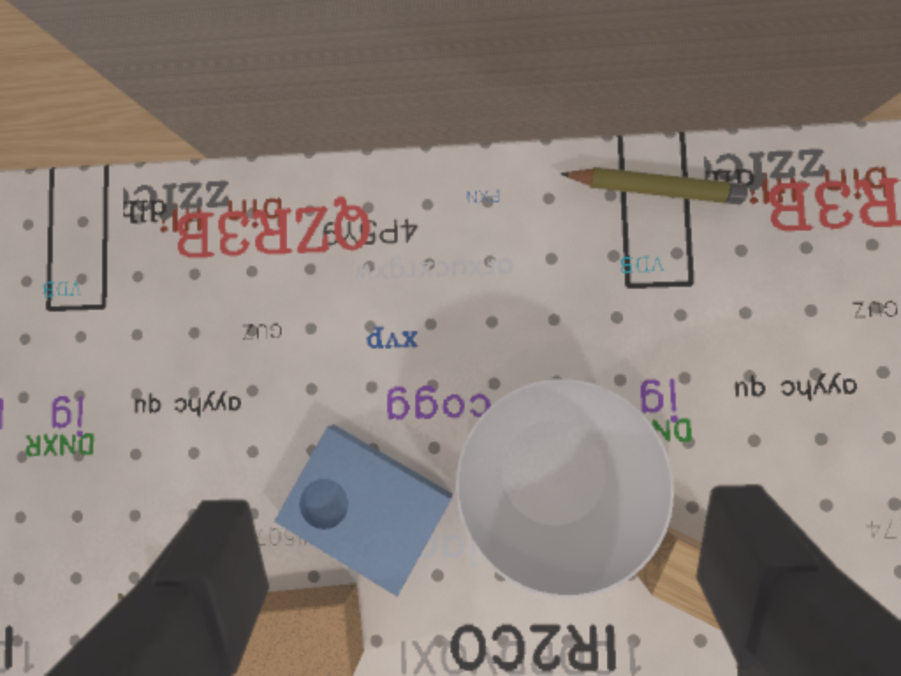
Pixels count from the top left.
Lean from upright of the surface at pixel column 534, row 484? 90 deg
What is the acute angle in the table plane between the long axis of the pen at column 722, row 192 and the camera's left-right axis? 8 deg
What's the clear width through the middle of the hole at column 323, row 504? 0.025 meters
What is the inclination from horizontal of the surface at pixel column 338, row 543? 0 deg
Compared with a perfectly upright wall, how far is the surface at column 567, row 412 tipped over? 38 deg
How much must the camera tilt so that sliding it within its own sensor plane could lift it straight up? 84 deg
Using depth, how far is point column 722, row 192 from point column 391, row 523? 0.231 meters
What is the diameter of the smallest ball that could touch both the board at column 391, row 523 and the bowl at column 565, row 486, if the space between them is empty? 0.014 meters
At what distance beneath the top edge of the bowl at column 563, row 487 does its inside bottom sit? 0.038 meters
